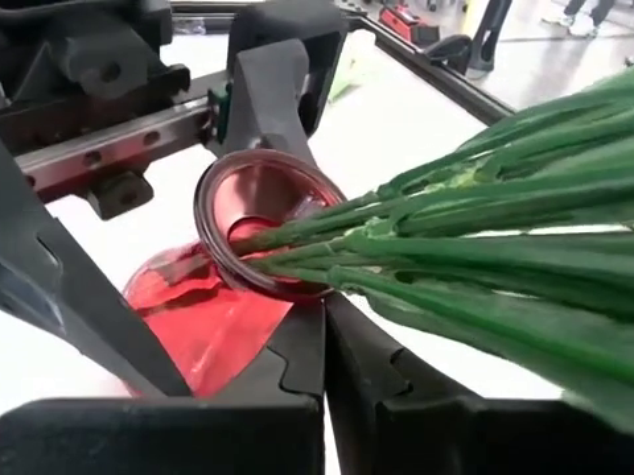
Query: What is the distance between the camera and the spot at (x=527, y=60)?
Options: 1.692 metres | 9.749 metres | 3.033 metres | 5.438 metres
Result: 3.033 metres
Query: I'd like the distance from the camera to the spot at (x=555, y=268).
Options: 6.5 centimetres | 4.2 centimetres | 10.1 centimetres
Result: 6.5 centimetres
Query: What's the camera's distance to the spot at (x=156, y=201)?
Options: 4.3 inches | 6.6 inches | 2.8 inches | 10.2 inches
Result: 10.2 inches
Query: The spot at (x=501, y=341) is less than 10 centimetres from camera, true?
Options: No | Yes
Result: Yes
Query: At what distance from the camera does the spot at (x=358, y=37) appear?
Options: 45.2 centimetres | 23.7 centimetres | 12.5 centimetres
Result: 45.2 centimetres
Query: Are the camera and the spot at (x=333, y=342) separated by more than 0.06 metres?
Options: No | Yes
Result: Yes
